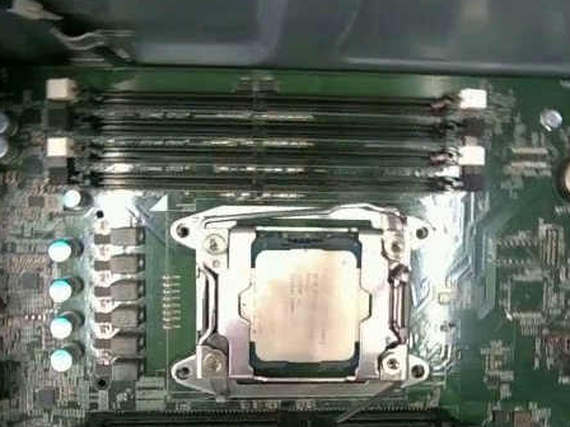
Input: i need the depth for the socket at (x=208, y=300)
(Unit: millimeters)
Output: 196 millimeters.
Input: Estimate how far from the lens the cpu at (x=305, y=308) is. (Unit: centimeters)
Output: 19.4 centimeters.
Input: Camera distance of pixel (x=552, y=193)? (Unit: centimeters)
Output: 21.1 centimeters.
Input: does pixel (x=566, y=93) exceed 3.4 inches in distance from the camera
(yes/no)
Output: Yes.
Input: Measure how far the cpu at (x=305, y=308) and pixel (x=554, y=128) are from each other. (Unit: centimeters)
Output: 12.6 centimeters.
